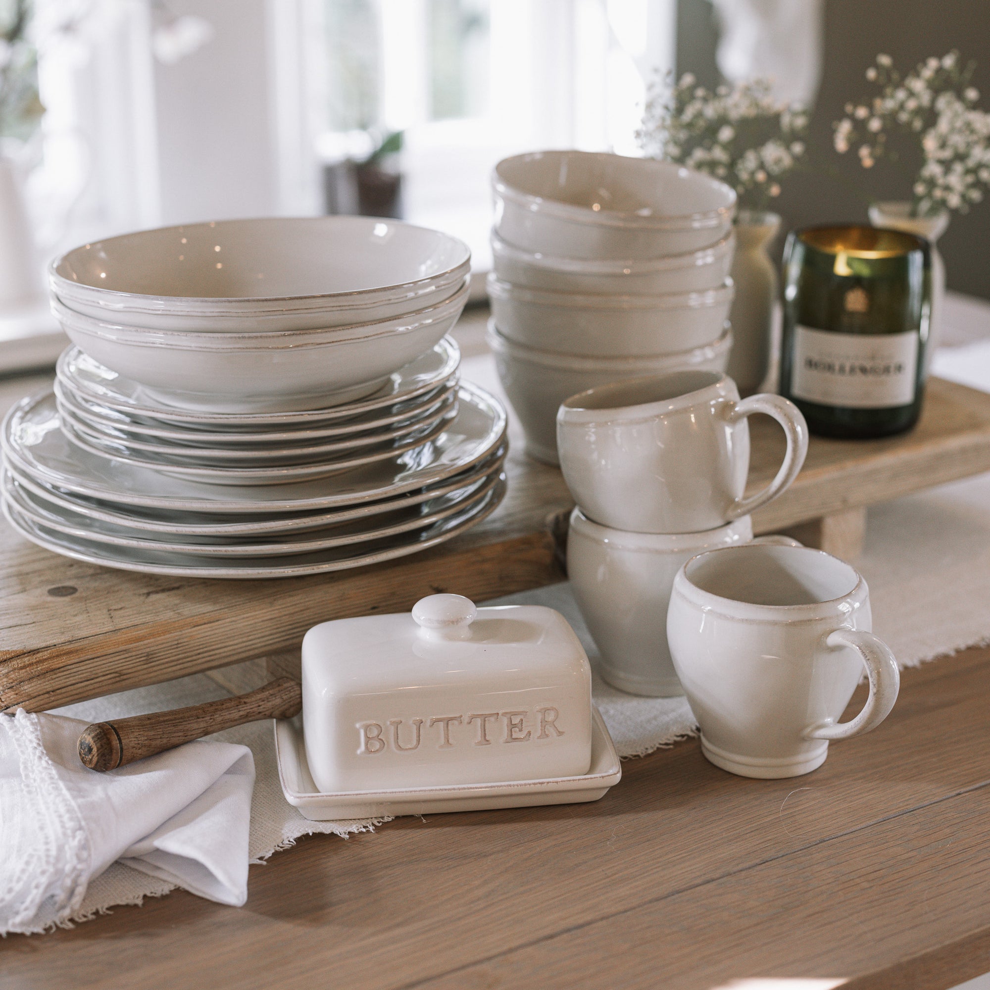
Prompt: the depth at the small white cereal bowl at pixel (578, 375) (centimetres)?
Response: Roughly 112.7 centimeters.

Prompt: How far back from the lens is the butter dish lid (centimetres)?
Response: I'd estimate 89.3 centimeters.

Prompt: depth from camera for the white ceramic serving bowl at pixel (262, 273)
Answer in centimetres.
Response: Roughly 111.0 centimeters.

Prompt: Please compute the straight-line distance between the butter dish lid at pixel (440, 647) and the small white cereal bowl at pixel (578, 375). Answer in centimetres.
Response: Approximately 28.8 centimeters.

Prompt: Tell me if the spot at pixel (402, 702) is beyond 50 centimeters from the camera. Write 1 for yes and 0 for no.
Response: 1

Prompt: What is the true 3D distance from the white ceramic serving bowl at pixel (262, 273) to the spot at pixel (582, 562) (centimetres)?
Response: 27.8 centimeters or so.

Prompt: What's the range from the camera to the spot at pixel (169, 347) (centimetres)?
Response: That's 93.3 centimeters.

